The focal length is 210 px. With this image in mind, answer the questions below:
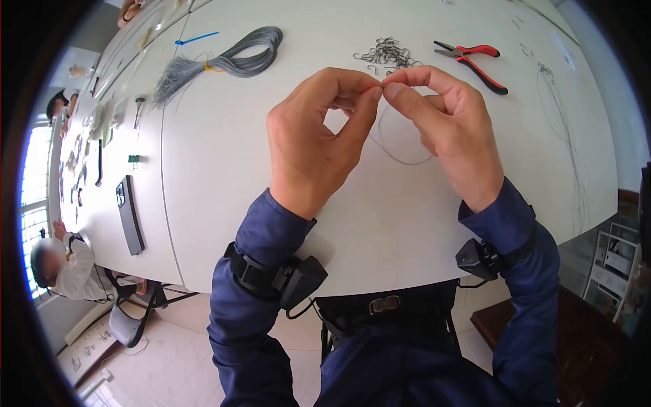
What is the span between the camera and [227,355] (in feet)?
0.64

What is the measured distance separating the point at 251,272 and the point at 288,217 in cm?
7.1

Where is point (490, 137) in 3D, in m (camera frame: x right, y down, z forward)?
(0.119, -0.060, 0.123)

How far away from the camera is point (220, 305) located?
194 mm

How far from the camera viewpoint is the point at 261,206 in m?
0.18

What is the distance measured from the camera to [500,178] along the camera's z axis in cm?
13.0

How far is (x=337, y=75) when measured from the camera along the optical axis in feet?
0.37

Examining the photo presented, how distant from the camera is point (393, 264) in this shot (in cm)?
23.9

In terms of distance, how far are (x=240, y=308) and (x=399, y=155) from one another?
242mm

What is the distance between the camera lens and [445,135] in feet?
0.41

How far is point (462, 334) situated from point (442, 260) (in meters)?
1.33

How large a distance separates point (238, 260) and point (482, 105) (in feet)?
0.85

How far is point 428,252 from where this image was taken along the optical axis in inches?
9.26

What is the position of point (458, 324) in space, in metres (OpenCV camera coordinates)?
(0.781, 0.720, 1.051)

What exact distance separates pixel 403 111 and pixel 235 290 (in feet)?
0.75

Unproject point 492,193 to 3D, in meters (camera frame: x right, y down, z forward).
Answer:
(0.123, -0.016, 0.134)

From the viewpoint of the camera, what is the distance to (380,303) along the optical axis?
382 mm
